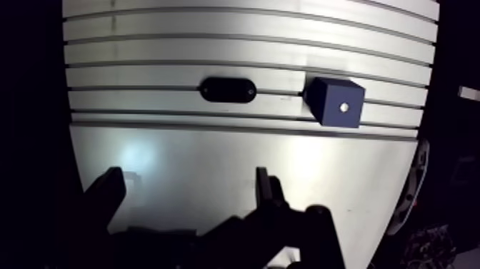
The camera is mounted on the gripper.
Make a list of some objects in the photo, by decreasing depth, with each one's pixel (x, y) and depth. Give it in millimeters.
- black oval plate: [213, 89]; 493 mm
- dark blue cube: [332, 102]; 447 mm

